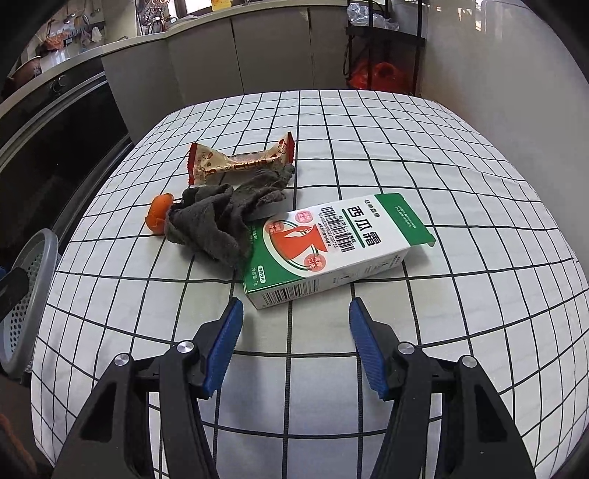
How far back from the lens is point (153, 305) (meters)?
0.141 m
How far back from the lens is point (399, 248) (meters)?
0.121 m
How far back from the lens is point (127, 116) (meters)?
0.562 m
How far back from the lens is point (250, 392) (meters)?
0.105 m
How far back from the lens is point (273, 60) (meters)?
0.782 m
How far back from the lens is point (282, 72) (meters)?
0.838 m
